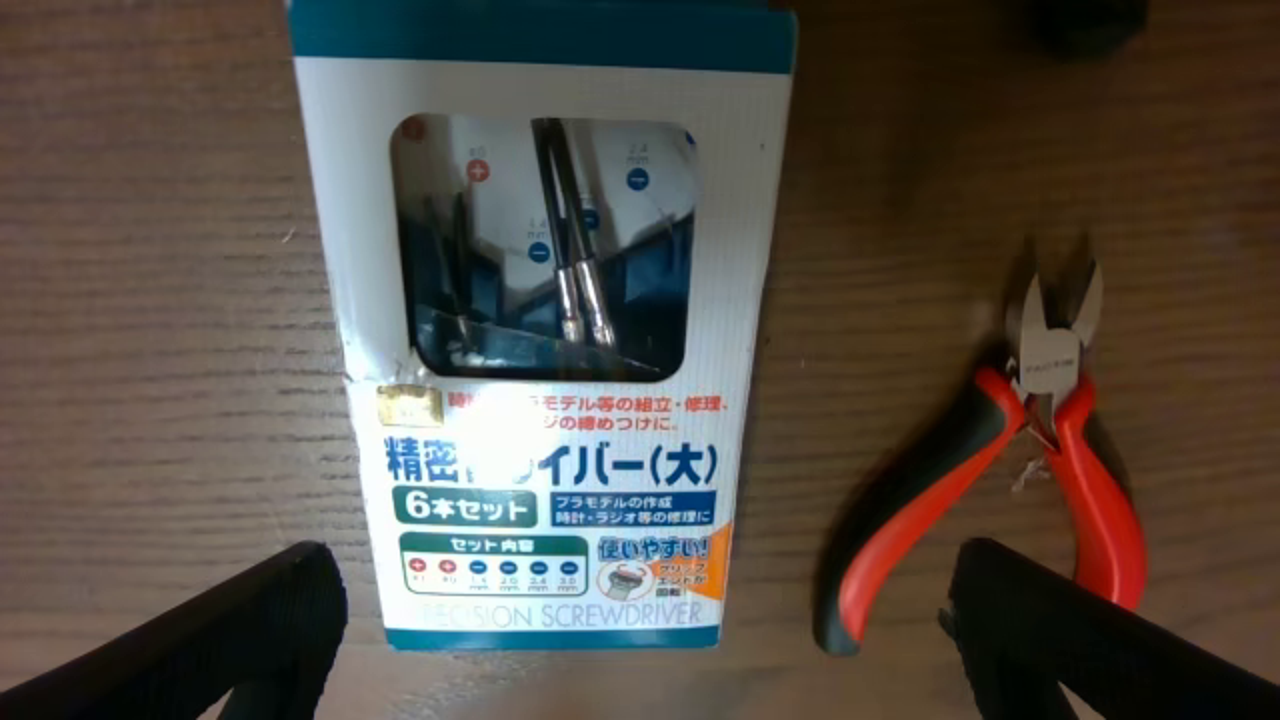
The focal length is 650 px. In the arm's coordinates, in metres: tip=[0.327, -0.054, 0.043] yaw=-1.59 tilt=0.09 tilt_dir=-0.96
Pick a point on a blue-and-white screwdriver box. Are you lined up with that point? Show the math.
Blue-and-white screwdriver box: pixel (549, 481)
Spot straight below the gripper: (621, 473)
Error right in the picture ≈ -0.014 m
Error up in the picture ≈ -0.001 m
Picture right, in the arm's axes = (cos(yaw), sin(yaw)) = (cos(-1.59), sin(-1.59)) = (-0.019, -1.000)
Picture up, in the arm's axes = (-sin(yaw), cos(yaw)) = (1.000, -0.019)
Move = error right · picture right + error up · picture up = -0.014 · (-0.019, -1.000) + (-0.001) · (1.000, -0.019) = (-0.001, 0.014) m
New position = tip + move = (0.327, -0.054) + (-0.001, 0.014) = (0.326, -0.040) m
Length of the move = √((-0.001)² + 0.014²) = 0.014 m
Lined up (within 0.02 m)? 0.014 < 0.02, so yes
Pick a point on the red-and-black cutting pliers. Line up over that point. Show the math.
Red-and-black cutting pliers: pixel (909, 497)
Spot straight below the gripper: (621, 473)
Error right in the picture ≈ 0.066 m
Error up in the picture ≈ -0.017 m
Picture right, in the arm's axes = (cos(yaw), sin(yaw)) = (cos(-1.59), sin(-1.59)) = (-0.019, -1.000)
Picture up, in the arm's axes = (-sin(yaw), cos(yaw)) = (1.000, -0.019)
Move = error right · picture right + error up · picture up = 0.066 · (-0.019, -1.000) + (-0.017) · (1.000, -0.019) = (-0.018, -0.066) m
New position = tip + move = (0.327, -0.054) + (-0.018, -0.066) = (0.309, -0.120) m
Length of the move = √((-0.018)² + (-0.066)²) = 0.068 m
Lined up to begin with (within 0.02 m)? 0.068 ≥ 0.02, so no
